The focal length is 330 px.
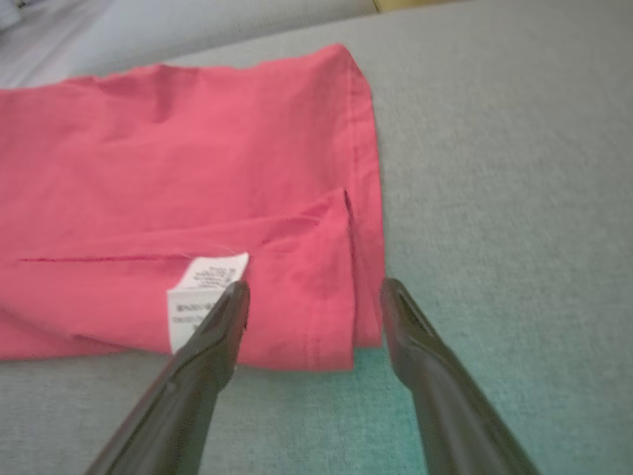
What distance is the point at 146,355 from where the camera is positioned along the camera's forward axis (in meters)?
0.15

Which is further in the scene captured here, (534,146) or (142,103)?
(142,103)

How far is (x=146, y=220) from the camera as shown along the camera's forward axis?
0.19 meters

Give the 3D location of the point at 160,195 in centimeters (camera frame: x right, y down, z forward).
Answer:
(-9.3, -2.5, 19.4)

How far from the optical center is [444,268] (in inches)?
6.09

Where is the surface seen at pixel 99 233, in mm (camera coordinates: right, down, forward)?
(-129, -3, 189)

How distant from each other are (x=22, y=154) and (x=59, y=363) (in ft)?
0.58

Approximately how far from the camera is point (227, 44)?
53.5cm

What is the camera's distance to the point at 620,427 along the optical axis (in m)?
0.11

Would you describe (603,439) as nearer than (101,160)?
Yes

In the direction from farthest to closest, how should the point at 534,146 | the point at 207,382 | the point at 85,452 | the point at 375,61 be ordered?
the point at 375,61 > the point at 534,146 > the point at 85,452 > the point at 207,382

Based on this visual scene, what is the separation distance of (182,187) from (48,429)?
14.1 centimetres

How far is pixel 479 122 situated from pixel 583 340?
0.14m

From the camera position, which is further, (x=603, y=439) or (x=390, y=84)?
(x=390, y=84)

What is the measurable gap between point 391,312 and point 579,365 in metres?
0.10

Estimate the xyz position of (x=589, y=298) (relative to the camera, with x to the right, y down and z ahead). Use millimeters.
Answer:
(118, 26, 139)

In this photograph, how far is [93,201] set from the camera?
0.20m

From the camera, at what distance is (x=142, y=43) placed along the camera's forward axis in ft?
1.78

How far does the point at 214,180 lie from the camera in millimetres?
191

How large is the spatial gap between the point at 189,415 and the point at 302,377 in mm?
80

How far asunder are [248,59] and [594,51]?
0.930 ft

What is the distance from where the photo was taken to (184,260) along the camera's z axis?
0.16m

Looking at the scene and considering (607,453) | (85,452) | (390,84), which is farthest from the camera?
(390,84)
